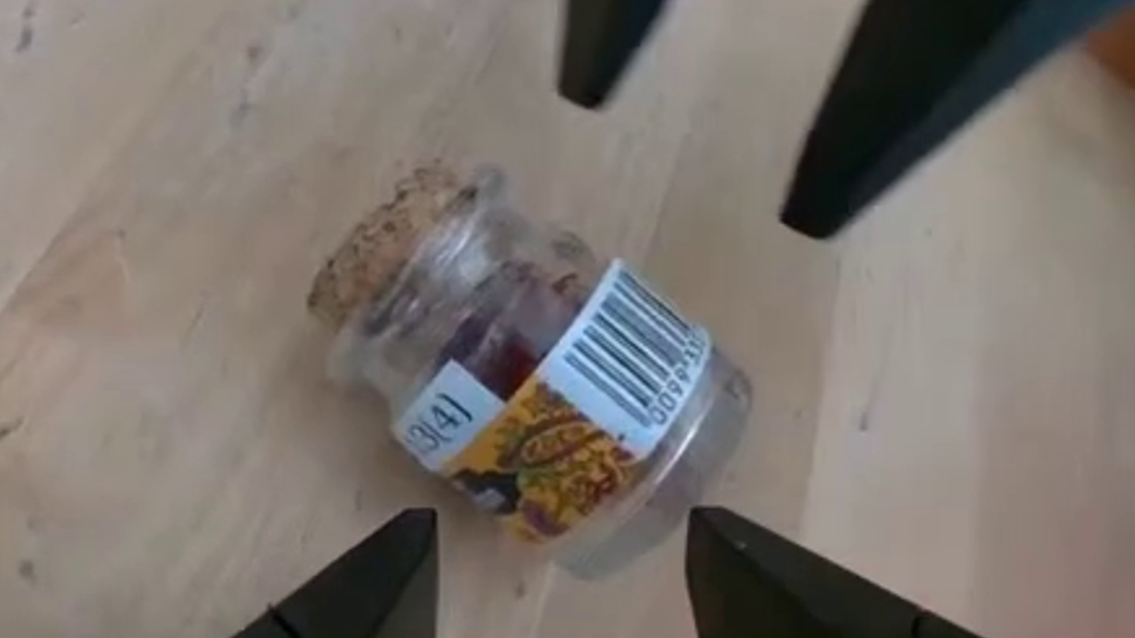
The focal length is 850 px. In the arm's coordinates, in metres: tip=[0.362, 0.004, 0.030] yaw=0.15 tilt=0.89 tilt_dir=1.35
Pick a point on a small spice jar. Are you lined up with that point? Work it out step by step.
Small spice jar: pixel (568, 399)
Where the gripper would land, going straight down: (528, 554)
Error right in the image: about -0.002 m
Error up in the image: about 0.016 m
Image right, in the arm's axes = (cos(yaw), sin(yaw)) = (cos(0.15), sin(0.15)) = (0.989, 0.149)
Image up, in the arm's axes = (-sin(yaw), cos(yaw)) = (-0.149, 0.989)
Move = error right * image right + error up * image up = -0.002 * (0.989, 0.149) + 0.016 * (-0.149, 0.989) = (-0.004, 0.016) m
Target = tip + move = (0.362, 0.004) + (-0.004, 0.016) = (0.358, 0.020) m
Length of the move = sqrt((-0.004)^2 + 0.016^2) = 0.016 m
Lined up (within 0.02 m)? 0.016 < 0.02, so yes
